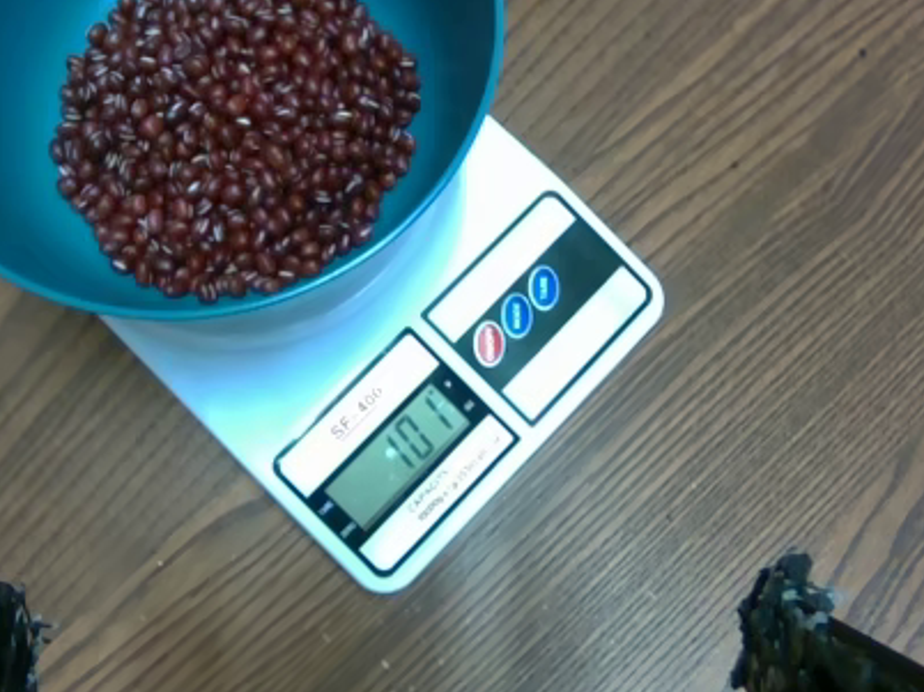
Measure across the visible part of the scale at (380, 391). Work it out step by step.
Physical size ≈ 15.2 cm
Edges: (244, 463), (543, 164)
Size in pixels = √((543 − 244)² + (463 − 164)²) = 423 px
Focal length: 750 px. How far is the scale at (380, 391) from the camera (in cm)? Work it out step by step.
Depth = focal length × physical size / size in pixels = 750 × 15.2 / 423 = 27.0 cm
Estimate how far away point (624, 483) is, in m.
0.28
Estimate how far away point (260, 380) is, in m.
0.26
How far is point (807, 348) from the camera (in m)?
0.29
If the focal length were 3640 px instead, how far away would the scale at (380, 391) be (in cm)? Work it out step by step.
Depth = focal length × physical size / size in pixels = 3640 × 15.2 / 423 = 130.8 cm
